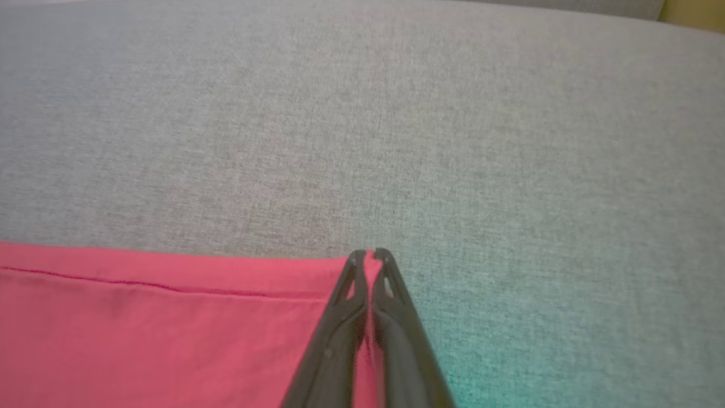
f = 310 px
farther target (pixel 388,238, pixel 423,4): pixel 423,4
farther target (pixel 57,382, pixel 51,18): pixel 51,18
estimated depth of pixel 458,205 (meters): 0.125
Euclidean pixel 97,313–pixel 57,382 (meters): 0.025
pixel 309,237 camera depth (meters): 0.120
depth of pixel 97,313 (meters): 0.107
straight-line distance pixel 51,18 to pixel 388,238 (meters): 0.276
